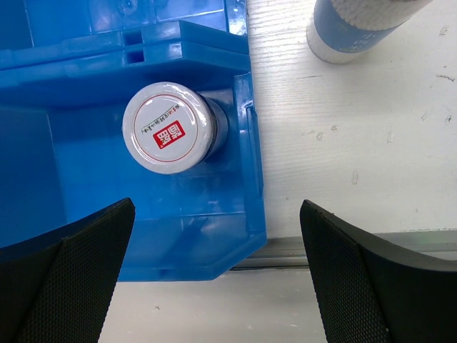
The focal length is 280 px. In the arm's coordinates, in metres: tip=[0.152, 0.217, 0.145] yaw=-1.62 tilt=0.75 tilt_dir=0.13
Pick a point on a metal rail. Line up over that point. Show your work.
Metal rail: pixel (415, 241)
Spot straight below the gripper: (244, 172)
Gap right in the picture ≈ 0.169 m
Gap up in the picture ≈ -0.064 m
Picture right, in the arm's axes = (cos(yaw), sin(yaw)) = (cos(-1.62), sin(-1.62)) = (-0.049, -0.999)
Picture up, in the arm's axes = (-sin(yaw), cos(yaw)) = (0.999, -0.049)
Move = gap right * picture right + gap up * picture up = 0.169 * (-0.049, -0.999) + (-0.064) * (0.999, -0.049) = (-0.072, -0.166) m
Target = tip + move = (0.152, 0.217) + (-0.072, -0.166) = (0.080, 0.051) m
Length of the move = sqrt((-0.072)^2 + (-0.166)^2) = 0.181 m
Already lined up (within 0.02 m)? 0.181 >= 0.02, so no
